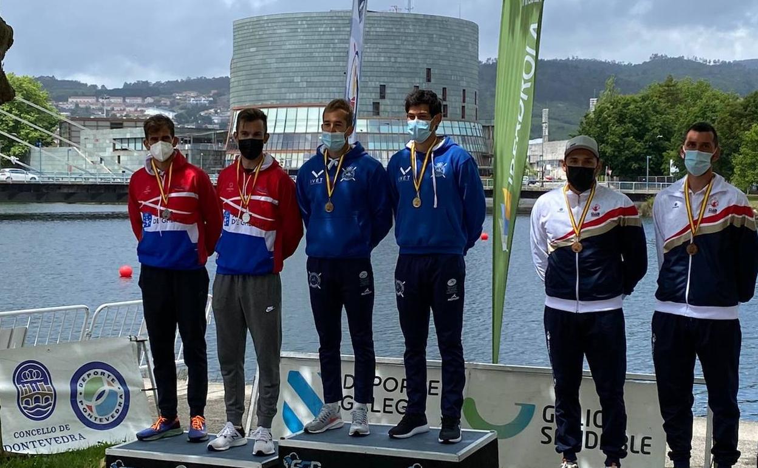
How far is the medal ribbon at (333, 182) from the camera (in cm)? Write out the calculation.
Edges: (346, 146), (327, 204)
Actual size ≈ 35.1 cm
Apparent size = sqrt((346 - 327)^2 + (204 - 146)^2) = 61 px
Focal length ≈ 950 px
Depth = focal length * actual size / apparent size = 950 * 35.1 / 61 = 546.6 cm
